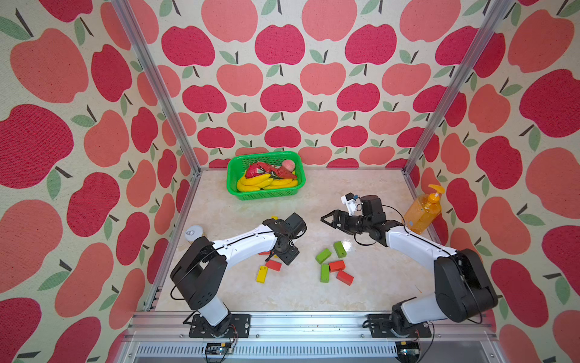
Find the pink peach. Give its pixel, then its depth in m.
(290, 164), 1.160 m
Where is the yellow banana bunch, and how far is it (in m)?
(254, 183), 1.073 m
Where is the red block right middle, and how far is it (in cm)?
(339, 265), 87.9 cm
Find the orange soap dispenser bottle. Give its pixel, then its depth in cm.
(420, 214), 87.3 cm
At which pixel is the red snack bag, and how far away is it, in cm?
(257, 168), 110.9 cm
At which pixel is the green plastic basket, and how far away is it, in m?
(237, 164), 1.152 m
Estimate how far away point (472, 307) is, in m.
0.43
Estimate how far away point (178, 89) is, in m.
0.93
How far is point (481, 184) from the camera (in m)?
0.78
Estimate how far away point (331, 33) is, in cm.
79.8
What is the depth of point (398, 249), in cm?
61.2
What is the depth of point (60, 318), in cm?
53.5
